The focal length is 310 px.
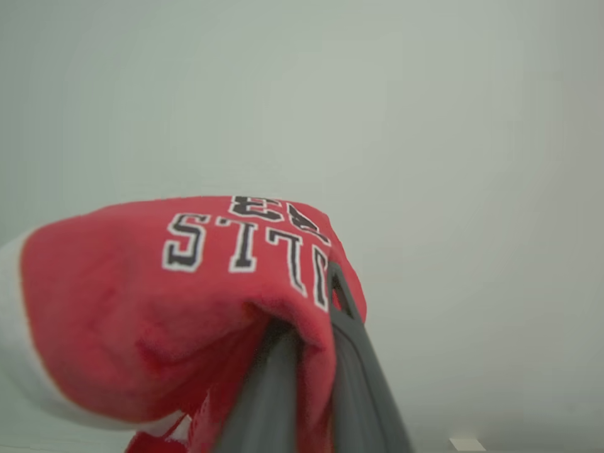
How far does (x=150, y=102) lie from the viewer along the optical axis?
1.469 ft

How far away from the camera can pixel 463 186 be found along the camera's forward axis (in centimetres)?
51.6

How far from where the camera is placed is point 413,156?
49.8 centimetres

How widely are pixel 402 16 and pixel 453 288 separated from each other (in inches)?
17.87

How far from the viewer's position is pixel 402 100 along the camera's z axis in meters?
0.481

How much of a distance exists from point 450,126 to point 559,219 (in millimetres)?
296

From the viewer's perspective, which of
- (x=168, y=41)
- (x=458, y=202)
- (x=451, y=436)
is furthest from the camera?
(x=451, y=436)

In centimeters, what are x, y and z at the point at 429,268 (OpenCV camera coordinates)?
(22.8, 7.6, 53.6)

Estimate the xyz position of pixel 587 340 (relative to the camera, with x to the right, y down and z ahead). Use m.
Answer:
(0.638, 0.252, 0.609)

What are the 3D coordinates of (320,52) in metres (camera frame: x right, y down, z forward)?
(0.026, -0.251, 0.458)

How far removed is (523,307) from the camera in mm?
573

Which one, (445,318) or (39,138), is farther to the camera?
(445,318)

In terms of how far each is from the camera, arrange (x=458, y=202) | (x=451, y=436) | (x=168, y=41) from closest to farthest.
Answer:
(x=168, y=41)
(x=458, y=202)
(x=451, y=436)

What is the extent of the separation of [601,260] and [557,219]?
0.161 metres

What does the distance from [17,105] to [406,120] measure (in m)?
0.553

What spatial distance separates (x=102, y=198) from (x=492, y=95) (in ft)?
2.059

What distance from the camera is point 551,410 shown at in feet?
2.088

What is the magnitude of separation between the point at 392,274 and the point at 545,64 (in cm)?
43.5

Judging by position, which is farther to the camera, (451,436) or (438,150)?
(451,436)

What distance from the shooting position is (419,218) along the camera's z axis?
1.698 ft

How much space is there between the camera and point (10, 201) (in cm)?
44.8

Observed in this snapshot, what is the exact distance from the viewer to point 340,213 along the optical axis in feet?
1.644
